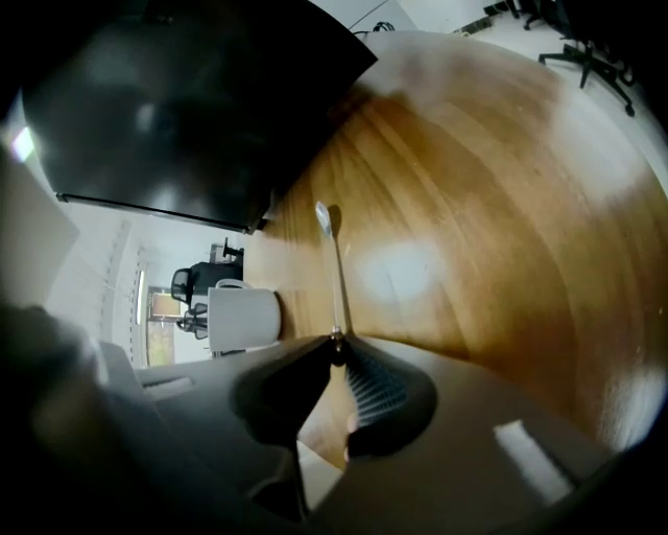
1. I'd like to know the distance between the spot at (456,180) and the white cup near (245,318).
22.7 centimetres
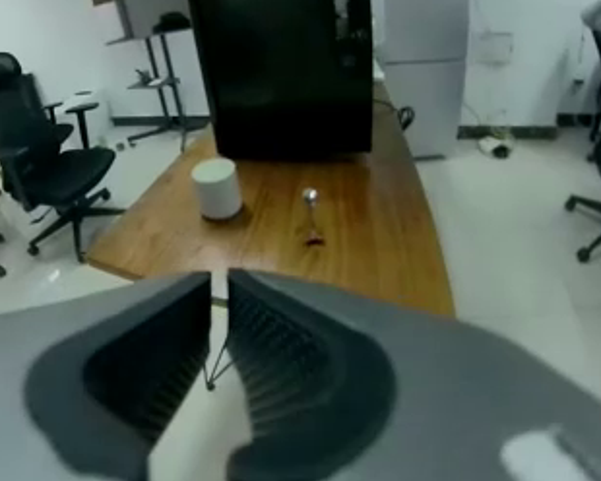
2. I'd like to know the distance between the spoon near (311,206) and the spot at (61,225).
168.1 centimetres
